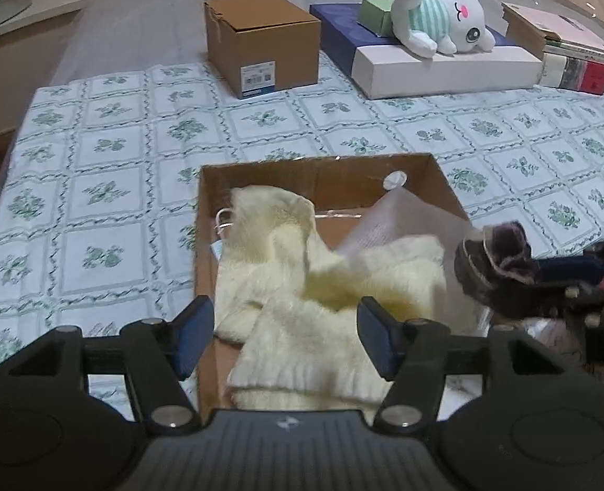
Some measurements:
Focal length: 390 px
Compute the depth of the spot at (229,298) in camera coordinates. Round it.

About 30 centimetres

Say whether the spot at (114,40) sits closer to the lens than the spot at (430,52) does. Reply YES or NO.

NO

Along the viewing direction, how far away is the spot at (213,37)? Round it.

About 52 centimetres

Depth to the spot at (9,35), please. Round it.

About 88 centimetres

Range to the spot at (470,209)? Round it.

About 40 centimetres

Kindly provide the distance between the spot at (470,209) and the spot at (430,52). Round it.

About 25 centimetres

